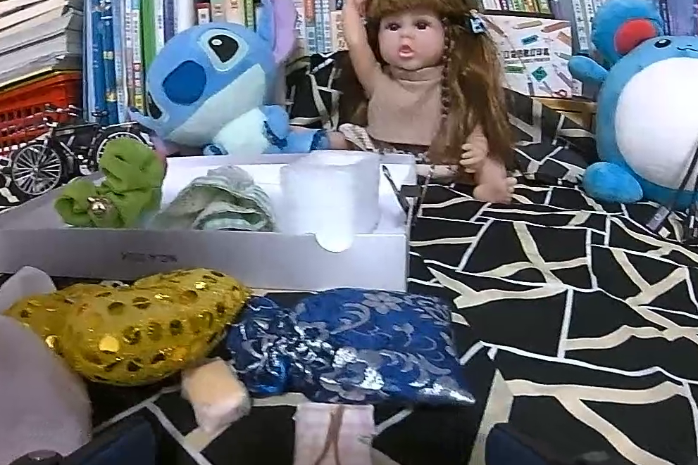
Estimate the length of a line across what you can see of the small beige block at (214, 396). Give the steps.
Actual span ≈ 2.1 cm
Endpoints: (192, 408), (242, 383)
Span in the image = √((242 - 192)² + (408 - 383)²) = 56 px
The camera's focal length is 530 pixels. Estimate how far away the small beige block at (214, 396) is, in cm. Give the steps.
Distance = focal length × actual span / span in the image = 530 × 2.1 / 56 = 19.9 cm
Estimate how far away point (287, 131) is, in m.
0.497
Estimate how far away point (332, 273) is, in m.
0.278
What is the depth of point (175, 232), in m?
0.283
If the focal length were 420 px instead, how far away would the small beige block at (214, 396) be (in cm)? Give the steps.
Distance = focal length × actual span / span in the image = 420 × 2.1 / 56 = 15.8 cm
